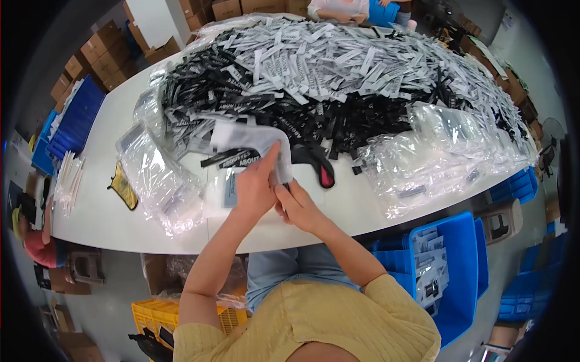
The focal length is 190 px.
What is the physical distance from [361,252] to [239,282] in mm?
562

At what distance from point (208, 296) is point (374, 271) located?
335 mm

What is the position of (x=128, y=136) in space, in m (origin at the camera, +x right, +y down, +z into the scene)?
(-0.478, -0.132, 0.384)

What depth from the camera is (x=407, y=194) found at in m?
0.41

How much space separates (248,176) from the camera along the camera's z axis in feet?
0.96

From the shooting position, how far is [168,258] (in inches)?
24.61

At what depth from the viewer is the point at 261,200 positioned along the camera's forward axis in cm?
31.0

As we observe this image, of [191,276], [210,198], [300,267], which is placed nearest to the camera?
[191,276]

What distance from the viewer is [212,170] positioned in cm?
50.4

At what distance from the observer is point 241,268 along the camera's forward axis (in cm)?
67.4

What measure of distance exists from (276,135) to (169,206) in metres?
0.29

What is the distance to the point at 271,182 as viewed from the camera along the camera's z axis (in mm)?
332

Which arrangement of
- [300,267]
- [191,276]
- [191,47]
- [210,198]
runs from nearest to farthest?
[191,276]
[210,198]
[300,267]
[191,47]

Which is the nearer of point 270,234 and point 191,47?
point 270,234

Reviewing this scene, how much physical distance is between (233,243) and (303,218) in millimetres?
131

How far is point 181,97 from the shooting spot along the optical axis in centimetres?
52.4

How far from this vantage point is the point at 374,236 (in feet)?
2.50

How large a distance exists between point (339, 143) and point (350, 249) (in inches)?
11.29

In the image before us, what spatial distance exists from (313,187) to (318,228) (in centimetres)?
15.5

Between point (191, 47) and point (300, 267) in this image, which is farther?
point (191, 47)

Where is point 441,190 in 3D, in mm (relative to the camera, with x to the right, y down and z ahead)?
(443, 28, 408)

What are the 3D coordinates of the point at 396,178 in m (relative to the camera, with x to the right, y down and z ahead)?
(0.248, -0.007, 0.382)
